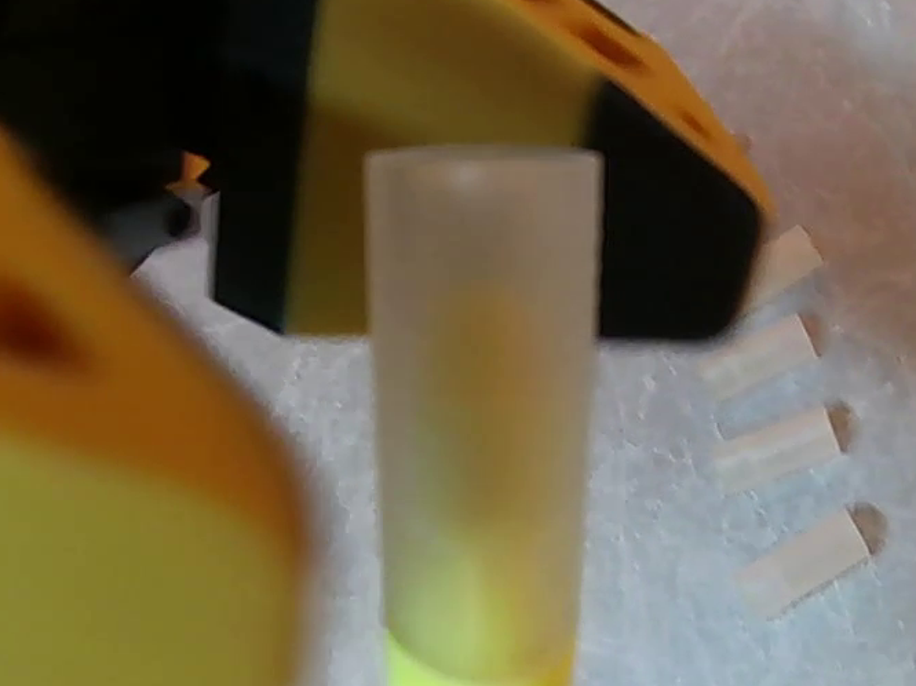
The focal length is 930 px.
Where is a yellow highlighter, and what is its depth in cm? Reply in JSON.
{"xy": [482, 238], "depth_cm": 5.2}
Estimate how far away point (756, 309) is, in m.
0.289
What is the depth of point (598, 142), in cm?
8.4
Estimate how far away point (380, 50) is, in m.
0.096
